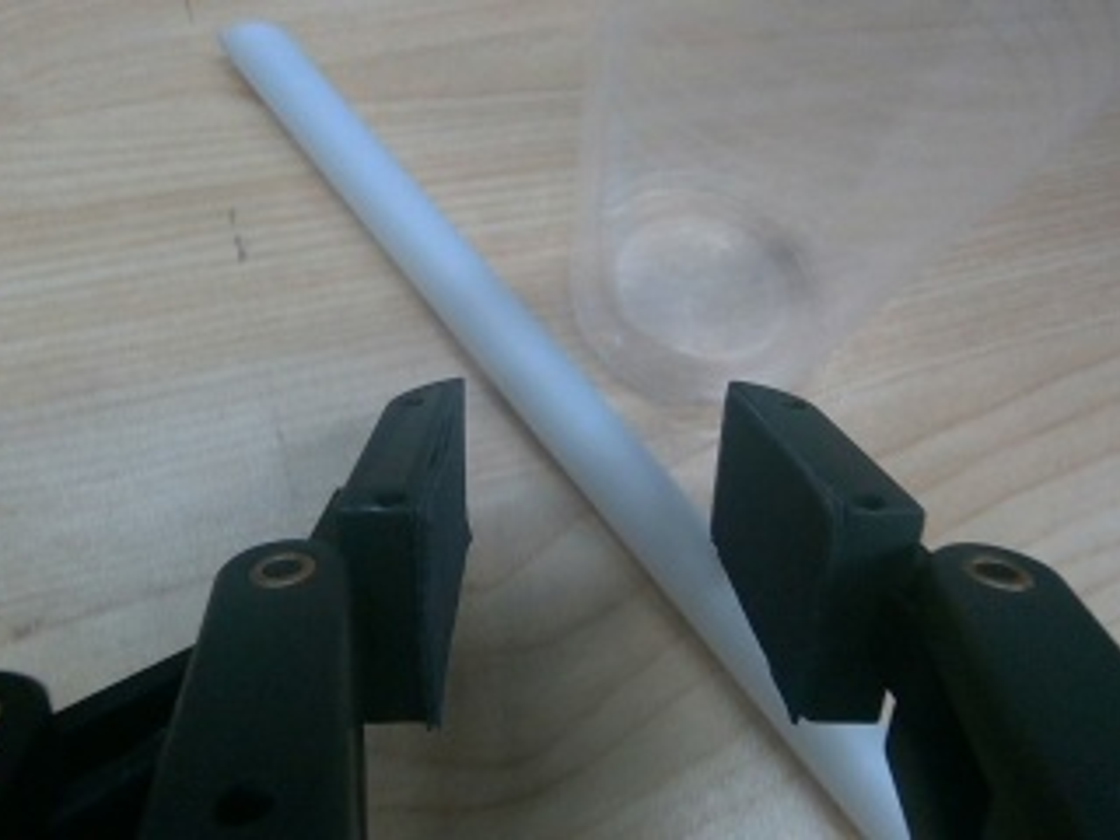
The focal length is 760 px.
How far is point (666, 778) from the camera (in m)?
0.106
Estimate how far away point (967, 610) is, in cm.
6.4
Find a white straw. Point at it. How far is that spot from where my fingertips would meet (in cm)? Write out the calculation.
Where the fingertips would meet: at (594, 464), depth ≈ 11.2 cm
White straw: at (610, 463), depth ≈ 11.6 cm
Forward = object depth - fingertip depth = 11.6 - 11.2 = 0.4 cm
Right of the fingertips ≈ 0.3 cm
Down from the fingertips ≈ 0.0 cm
Distance = √(forward² + right² + down²) = √(0.4² + 0.3² + 0.0²) = 0.5 cm
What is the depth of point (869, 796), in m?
0.090
